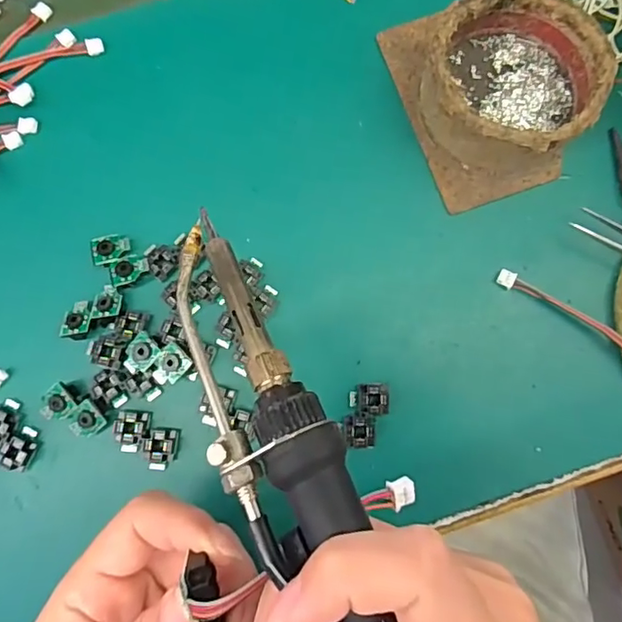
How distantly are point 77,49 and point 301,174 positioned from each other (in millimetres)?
144

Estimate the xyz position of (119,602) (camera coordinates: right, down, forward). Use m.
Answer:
(-0.063, 0.095, 0.196)

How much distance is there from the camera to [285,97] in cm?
28.7

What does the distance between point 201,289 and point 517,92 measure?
0.191 meters

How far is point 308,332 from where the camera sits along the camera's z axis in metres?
0.274

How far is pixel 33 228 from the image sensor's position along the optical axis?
0.287 meters

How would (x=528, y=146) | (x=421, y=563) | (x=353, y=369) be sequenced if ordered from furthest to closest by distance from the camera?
(x=353, y=369), (x=528, y=146), (x=421, y=563)

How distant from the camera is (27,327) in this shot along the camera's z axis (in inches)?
11.18

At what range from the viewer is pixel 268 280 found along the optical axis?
276 mm

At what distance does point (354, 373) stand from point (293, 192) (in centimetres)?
9.8

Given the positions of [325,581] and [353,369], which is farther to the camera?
[353,369]

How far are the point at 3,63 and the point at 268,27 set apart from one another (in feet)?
0.476

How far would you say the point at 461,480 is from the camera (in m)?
0.262

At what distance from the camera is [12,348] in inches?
11.08

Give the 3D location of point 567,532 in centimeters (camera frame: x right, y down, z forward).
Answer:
(21.8, 18.4, 47.8)

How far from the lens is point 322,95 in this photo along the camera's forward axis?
286 mm

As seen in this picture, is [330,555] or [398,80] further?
[398,80]

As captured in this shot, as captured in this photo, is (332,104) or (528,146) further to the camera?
(332,104)

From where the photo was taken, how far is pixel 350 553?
0.130 m

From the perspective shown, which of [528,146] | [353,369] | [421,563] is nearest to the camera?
[421,563]

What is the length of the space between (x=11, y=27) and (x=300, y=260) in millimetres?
209

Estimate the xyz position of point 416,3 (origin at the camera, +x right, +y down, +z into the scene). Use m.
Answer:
(0.059, -0.172, 0.285)

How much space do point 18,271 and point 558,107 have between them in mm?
292
